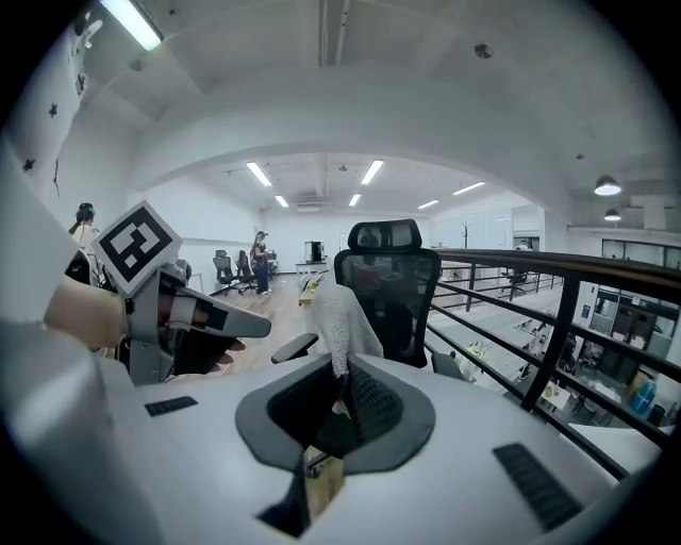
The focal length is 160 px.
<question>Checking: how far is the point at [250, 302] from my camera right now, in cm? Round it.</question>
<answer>~312 cm</answer>
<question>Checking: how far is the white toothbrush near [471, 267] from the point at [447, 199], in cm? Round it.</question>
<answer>White toothbrush not visible</answer>
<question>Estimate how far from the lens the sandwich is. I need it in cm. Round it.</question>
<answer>Not in this picture</answer>
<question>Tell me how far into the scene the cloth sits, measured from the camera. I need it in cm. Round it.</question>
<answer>~12 cm</answer>
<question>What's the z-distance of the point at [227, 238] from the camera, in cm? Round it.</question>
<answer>~392 cm</answer>
